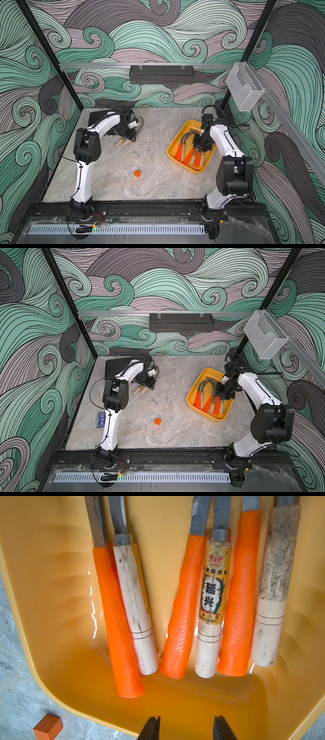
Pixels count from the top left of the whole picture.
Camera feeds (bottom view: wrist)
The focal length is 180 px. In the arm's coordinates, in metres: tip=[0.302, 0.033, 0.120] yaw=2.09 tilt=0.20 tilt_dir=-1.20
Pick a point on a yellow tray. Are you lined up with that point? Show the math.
Yellow tray: pixel (31, 603)
Spot straight below the gripper: (201, 639)
Offset right in the image ≈ -0.142 m
Offset up in the image ≈ 0.035 m
Image right, in the arm's axes = (cos(yaw), sin(yaw)) = (cos(2.09), sin(2.09)) = (-0.496, 0.868)
Image up, in the arm's axes = (-sin(yaw), cos(yaw)) = (-0.868, -0.496)
Move = offset right · image right + offset up · image up = -0.142 · (-0.496, 0.868) + 0.035 · (-0.868, -0.496) = (0.040, -0.141) m
New position = tip + move = (0.302, 0.033) + (0.040, -0.141) = (0.342, -0.108) m
Distance to move = √(0.040² + (-0.141)²) = 0.147 m
Lined up (within 0.02 m)? 0.147 ≥ 0.02, so no
